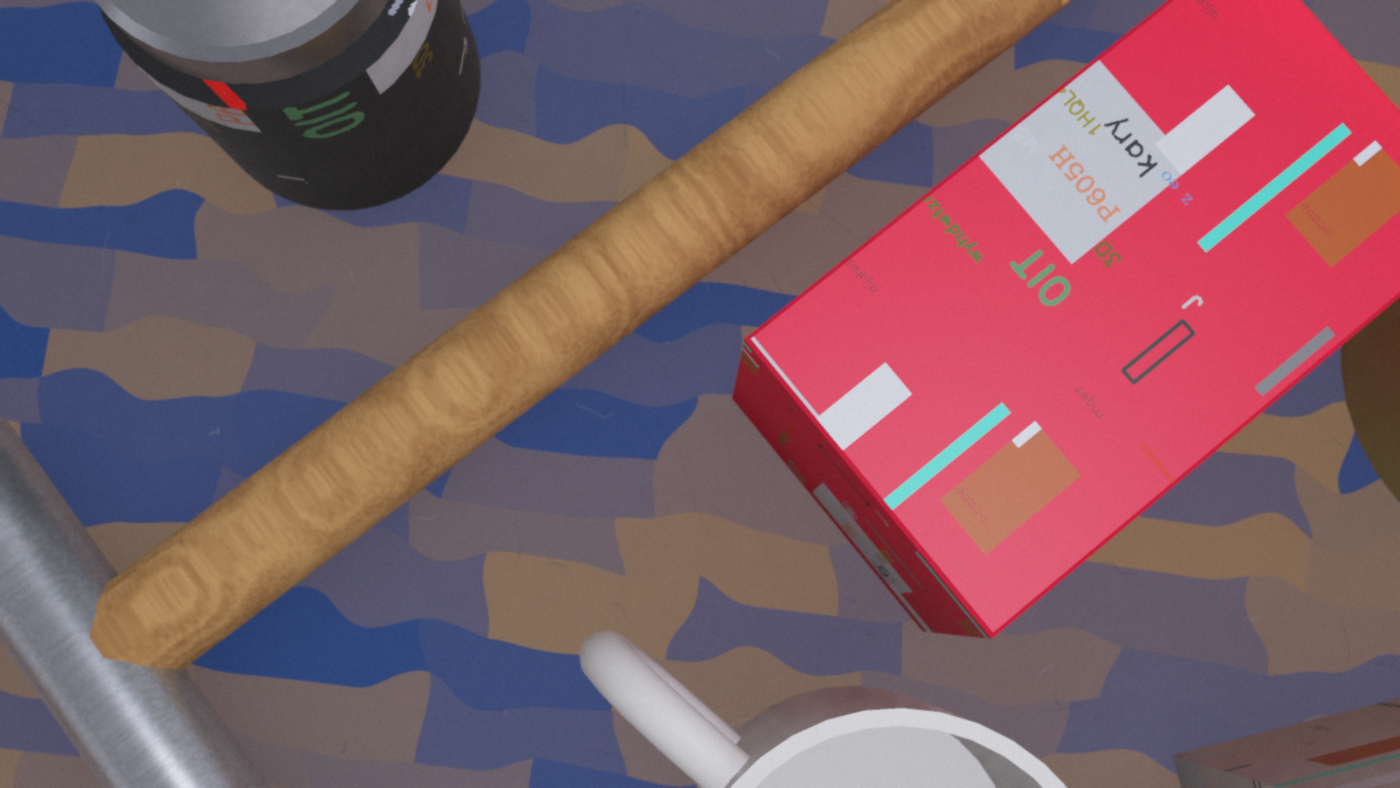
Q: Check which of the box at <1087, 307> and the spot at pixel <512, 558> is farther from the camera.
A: The spot at pixel <512, 558> is farther.
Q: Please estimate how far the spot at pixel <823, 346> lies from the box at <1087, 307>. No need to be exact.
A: About 47 mm apart.
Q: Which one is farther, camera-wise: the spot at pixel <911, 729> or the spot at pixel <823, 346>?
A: It's the spot at pixel <911, 729>.
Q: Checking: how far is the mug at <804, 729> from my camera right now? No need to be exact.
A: Estimated at 269 mm.
